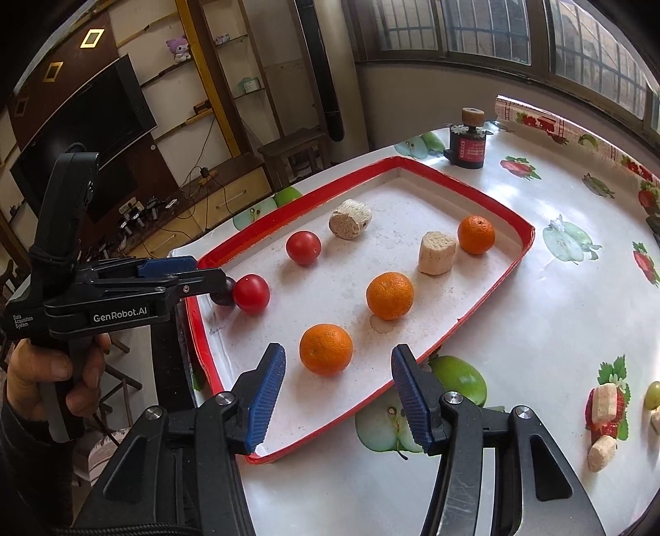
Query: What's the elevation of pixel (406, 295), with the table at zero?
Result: It's 2.8 cm up.
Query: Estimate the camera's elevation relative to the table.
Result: It's 17.4 cm up.
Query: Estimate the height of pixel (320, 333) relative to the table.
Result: It's 3.3 cm up.
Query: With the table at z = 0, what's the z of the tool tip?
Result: The tips are 5.1 cm up.
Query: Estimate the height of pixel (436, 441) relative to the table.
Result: It's 9.3 cm up.
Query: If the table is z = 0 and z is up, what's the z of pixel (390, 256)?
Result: It's 0.0 cm up.
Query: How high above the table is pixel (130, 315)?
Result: It's 10.4 cm up.
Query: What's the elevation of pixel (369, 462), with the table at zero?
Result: Its height is 0.0 cm.
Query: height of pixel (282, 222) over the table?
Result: It's 1.5 cm up.
